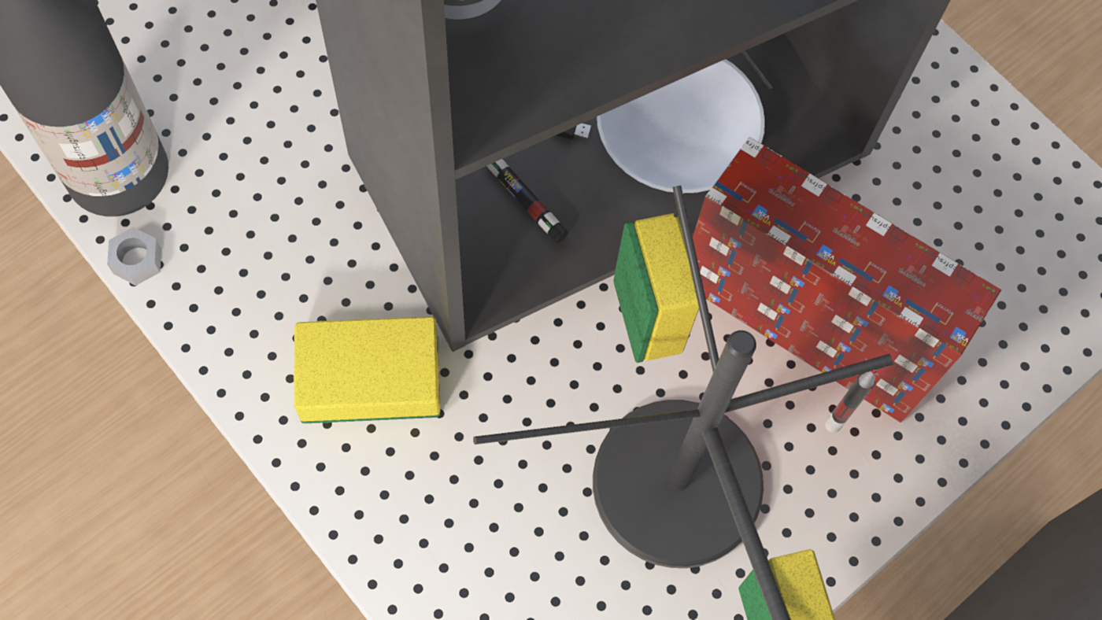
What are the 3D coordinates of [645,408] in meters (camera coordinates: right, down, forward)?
(0.076, 0.079, 1.128)

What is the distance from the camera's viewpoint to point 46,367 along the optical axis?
5.862ft

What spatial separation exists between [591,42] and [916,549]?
1.046 m

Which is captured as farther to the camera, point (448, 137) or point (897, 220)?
point (897, 220)

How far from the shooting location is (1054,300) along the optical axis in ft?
3.909

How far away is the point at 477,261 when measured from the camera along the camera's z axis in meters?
1.173

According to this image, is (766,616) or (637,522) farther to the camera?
(637,522)

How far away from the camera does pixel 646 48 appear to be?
906 millimetres

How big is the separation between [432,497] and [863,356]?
1.162ft

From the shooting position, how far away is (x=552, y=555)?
3.596ft

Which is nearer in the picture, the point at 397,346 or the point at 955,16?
the point at 397,346

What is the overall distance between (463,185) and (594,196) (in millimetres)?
113

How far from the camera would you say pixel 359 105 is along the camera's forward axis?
103.1cm

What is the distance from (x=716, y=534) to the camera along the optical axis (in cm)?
109.2

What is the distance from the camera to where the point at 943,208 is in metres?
1.220

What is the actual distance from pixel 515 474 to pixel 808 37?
0.458m

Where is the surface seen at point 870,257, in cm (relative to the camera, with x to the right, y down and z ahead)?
(23.2, -3.8, 102.1)
